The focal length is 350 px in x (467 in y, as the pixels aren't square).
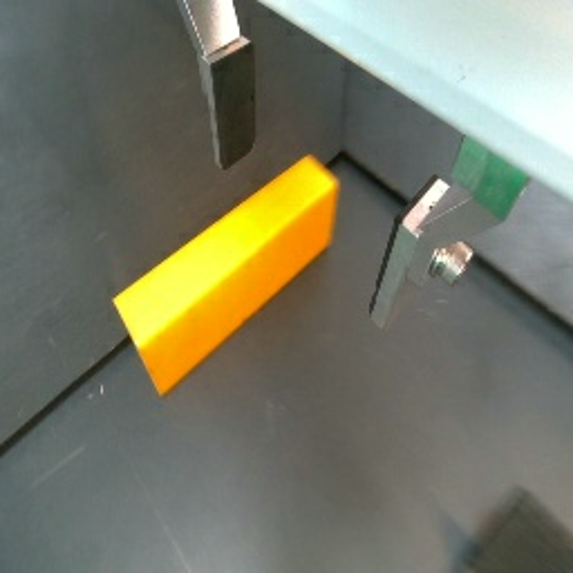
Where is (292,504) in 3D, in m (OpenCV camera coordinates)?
(0.007, 0.089, 0.192)

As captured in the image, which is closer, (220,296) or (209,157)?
(220,296)

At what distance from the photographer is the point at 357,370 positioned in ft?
0.755

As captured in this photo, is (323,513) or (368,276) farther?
(368,276)

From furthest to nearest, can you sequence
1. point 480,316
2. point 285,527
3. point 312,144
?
point 312,144
point 480,316
point 285,527

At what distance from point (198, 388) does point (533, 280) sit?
0.787 ft

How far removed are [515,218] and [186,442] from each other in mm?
255

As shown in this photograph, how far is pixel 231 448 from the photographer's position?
206mm

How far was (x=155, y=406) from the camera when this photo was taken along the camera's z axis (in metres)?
0.218

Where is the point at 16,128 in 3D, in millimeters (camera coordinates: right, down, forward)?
(-149, -68, 196)

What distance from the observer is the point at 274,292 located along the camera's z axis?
25.4 centimetres

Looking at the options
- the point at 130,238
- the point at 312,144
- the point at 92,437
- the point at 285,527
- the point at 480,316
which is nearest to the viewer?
the point at 285,527

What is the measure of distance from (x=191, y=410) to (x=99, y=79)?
16.5 cm

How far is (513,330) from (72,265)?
0.968ft

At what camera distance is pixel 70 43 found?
0.208 meters

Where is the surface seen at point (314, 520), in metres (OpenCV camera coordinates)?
(0.019, 0.094, 0.189)

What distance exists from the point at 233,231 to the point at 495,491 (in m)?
0.189

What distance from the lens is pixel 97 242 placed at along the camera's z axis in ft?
0.720

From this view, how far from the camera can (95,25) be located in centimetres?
21.4

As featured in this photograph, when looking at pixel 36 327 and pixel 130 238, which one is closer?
pixel 36 327

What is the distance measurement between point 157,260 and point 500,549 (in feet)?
0.752

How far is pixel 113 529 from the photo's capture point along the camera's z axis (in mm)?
186

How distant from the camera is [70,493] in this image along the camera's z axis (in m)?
0.194
